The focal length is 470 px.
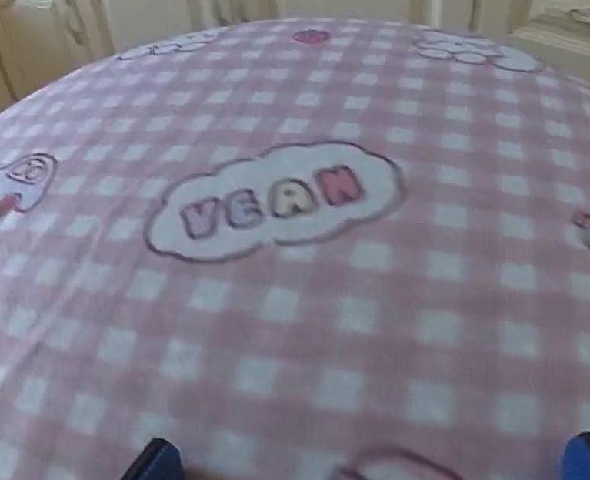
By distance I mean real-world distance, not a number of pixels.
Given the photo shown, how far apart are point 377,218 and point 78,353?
0.371 ft

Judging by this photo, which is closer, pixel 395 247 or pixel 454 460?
pixel 454 460

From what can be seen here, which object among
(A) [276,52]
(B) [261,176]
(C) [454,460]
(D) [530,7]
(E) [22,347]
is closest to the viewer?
(C) [454,460]

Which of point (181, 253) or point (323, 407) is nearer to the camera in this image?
point (323, 407)

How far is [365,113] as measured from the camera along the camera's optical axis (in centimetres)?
21.7

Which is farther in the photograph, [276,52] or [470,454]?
[276,52]

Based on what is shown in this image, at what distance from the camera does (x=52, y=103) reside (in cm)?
28.3

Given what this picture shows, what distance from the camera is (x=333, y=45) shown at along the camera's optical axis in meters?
0.276

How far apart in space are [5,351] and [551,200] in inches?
8.41

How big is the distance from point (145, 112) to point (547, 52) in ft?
1.991

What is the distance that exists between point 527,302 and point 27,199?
22.3cm

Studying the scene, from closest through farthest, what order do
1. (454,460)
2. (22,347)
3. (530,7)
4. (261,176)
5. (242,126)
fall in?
(454,460) → (22,347) → (261,176) → (242,126) → (530,7)

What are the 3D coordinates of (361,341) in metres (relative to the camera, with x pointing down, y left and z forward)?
(0.029, -0.019, 0.133)

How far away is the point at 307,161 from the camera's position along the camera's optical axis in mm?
196

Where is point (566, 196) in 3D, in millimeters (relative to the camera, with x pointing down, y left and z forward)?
(-20, -106, 165)

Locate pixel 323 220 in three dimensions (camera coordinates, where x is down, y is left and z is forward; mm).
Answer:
(-7, -10, 170)

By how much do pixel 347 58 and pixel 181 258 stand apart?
0.532ft

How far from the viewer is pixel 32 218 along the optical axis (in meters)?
0.198

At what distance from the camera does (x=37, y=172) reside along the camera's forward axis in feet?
0.742

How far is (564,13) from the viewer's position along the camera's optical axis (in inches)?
21.37

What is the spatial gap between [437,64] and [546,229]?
13.5cm

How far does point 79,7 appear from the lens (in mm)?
889

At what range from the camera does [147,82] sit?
0.897ft
